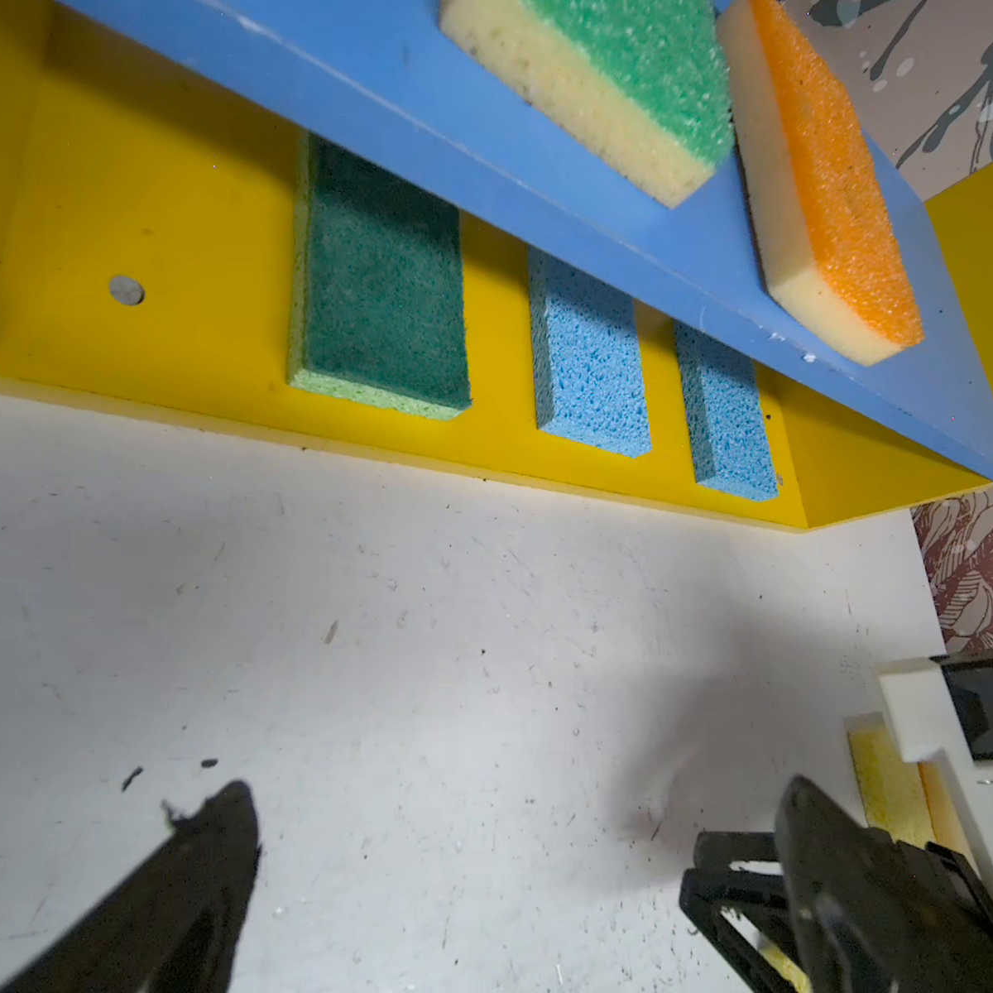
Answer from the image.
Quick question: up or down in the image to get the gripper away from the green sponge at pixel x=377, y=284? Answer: Down
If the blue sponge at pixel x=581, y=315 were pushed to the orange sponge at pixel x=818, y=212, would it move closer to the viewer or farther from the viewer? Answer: Closer
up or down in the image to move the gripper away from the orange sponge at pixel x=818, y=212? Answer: Down
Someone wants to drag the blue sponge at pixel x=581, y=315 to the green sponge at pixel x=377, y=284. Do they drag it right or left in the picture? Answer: Left
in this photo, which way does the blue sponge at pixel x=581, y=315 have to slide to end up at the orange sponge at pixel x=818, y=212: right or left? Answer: Right
